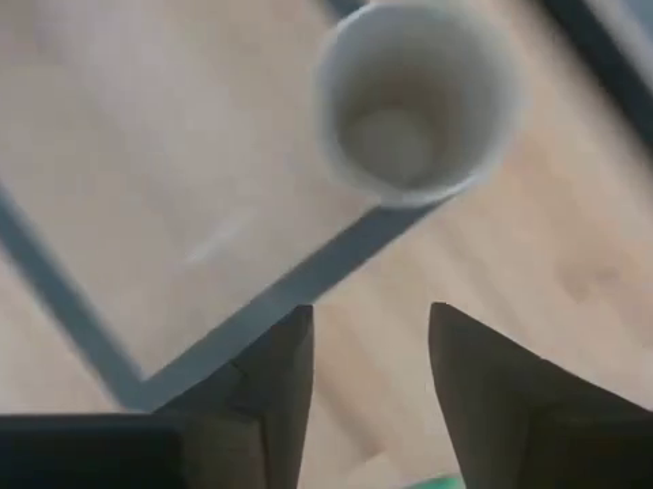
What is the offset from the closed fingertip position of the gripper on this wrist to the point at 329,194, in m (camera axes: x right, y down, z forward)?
(-0.010, -0.051, 0.177)

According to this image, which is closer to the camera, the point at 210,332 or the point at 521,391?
the point at 521,391

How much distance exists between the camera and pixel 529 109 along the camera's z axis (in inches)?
10.93

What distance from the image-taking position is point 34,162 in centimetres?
29.7

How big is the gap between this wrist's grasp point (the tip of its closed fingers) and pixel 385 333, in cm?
18.3

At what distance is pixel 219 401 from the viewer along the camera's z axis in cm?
6.1

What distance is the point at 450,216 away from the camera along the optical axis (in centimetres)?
28.2

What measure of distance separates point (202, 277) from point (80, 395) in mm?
116

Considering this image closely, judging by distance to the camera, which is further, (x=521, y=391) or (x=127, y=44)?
(x=127, y=44)

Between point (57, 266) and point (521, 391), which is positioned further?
point (57, 266)

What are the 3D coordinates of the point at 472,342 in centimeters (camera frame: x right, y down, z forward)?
(2.7, 1.8, 8.2)

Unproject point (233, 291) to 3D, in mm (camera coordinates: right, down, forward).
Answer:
(-61, 31, 291)

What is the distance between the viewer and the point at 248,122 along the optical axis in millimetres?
288

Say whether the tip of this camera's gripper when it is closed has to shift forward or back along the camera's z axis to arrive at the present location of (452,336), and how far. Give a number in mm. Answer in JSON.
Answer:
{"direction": "back", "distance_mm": 21}

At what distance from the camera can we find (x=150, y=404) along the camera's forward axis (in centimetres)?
29.6

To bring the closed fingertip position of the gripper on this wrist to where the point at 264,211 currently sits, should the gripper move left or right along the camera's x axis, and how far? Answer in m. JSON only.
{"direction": "left", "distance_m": 0.053}

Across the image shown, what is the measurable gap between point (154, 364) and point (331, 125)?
20.0 centimetres

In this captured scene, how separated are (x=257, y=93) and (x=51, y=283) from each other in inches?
7.39

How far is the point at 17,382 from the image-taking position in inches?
11.83

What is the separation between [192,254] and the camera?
29.2 cm

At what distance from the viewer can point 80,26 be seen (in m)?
0.293

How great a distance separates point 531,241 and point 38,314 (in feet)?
1.080

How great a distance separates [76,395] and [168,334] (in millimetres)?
76

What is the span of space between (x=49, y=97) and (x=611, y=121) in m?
0.365

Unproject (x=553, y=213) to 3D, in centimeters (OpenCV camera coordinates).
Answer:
(14.5, -1.9, 27.8)
